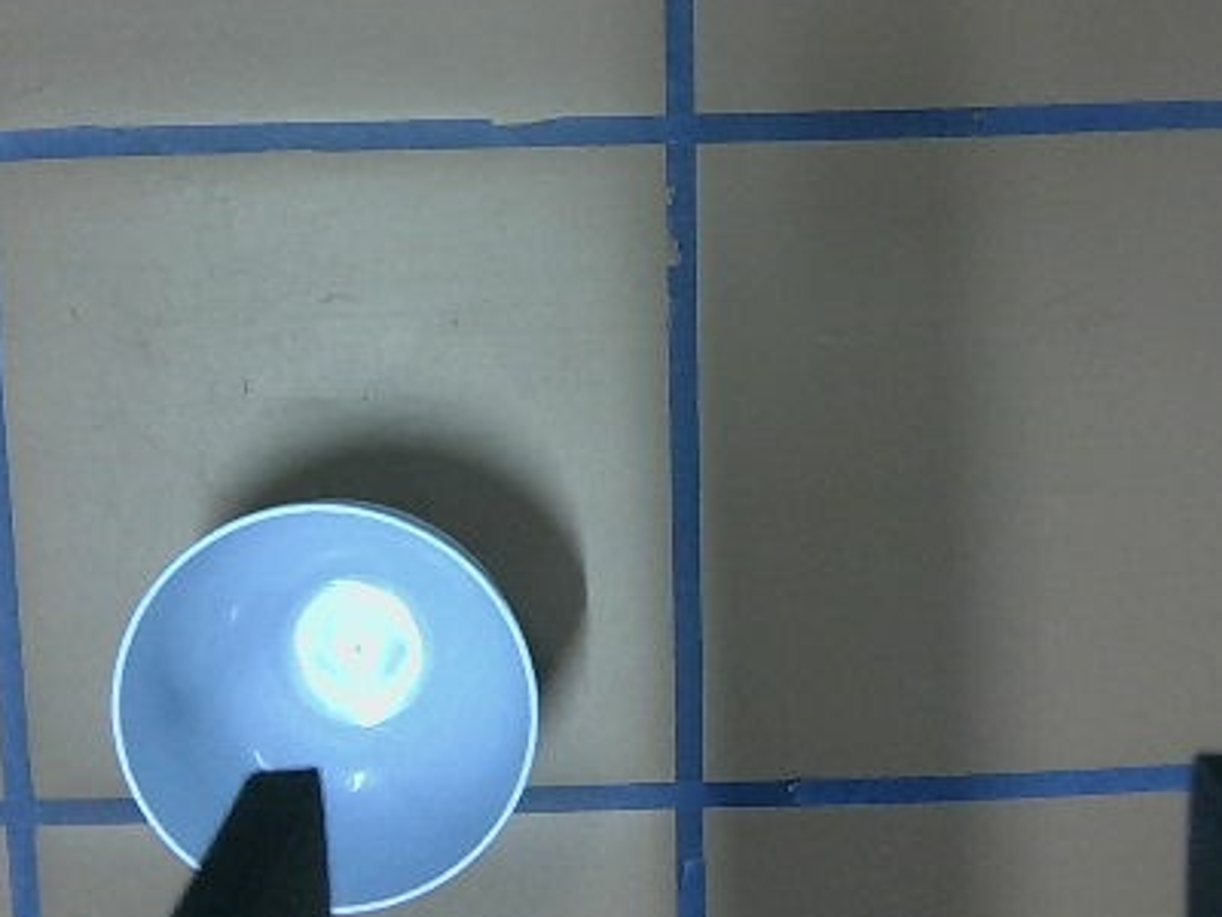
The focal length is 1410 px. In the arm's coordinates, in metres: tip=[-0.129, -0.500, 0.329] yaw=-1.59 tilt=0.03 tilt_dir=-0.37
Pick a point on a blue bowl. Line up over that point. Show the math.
Blue bowl: pixel (325, 707)
Going straight down, the gripper lands at: (666, 372)
Error right in the picture ≈ -0.122 m
Error up in the picture ≈ -0.117 m
Picture right, in the arm's axes = (cos(yaw), sin(yaw)) = (cos(-1.59), sin(-1.59)) = (-0.019, -1.000)
Picture up, in the arm's axes = (-sin(yaw), cos(yaw)) = (1.000, -0.019)
Move = error right × picture right + error up × picture up = -0.122 × (-0.019, -1.000) + (-0.117) × (1.000, -0.019) = (-0.115, 0.124) m
New position = tip + move = (-0.129, -0.500) + (-0.115, 0.124) = (-0.244, -0.376) m
Distance to move = √((-0.115)² + 0.124²) = 0.169 m
Already lined up (within 0.02 m)? 0.169 ≥ 0.02, so no
